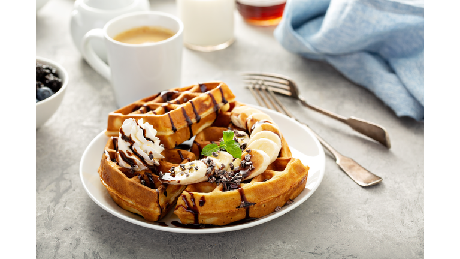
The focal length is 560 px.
Operator: Of the whipped cream swirl at x=138, y=145 and the fork at x=293, y=92, which one is farther from the camera? Answer in a sentence.
Robot: It's the fork.
Operator: Depth ordering question: the spot at pixel x=395, y=87 in front of the waffle at x=248, y=190 relative to the camera? Reply YES or NO.
Robot: NO
Operator: What's the depth of the white bowl at x=53, y=99 in this frame? Answer in a sentence.
Robot: I'd estimate 60.6 cm.
Operator: From the camera, how far is the white coffee mug at x=138, y=58? Answer in a sentence.
Robot: It's 62.9 cm away.
Operator: Need depth of the spot at pixel x=383, y=87 from the camera. Tell me briefly.
Robot: 68.2 cm from the camera.
Operator: Could you estimate how far the spot at pixel x=406, y=85 is from the camera? Answer in a sentence.
Robot: I'd estimate 67.2 cm.
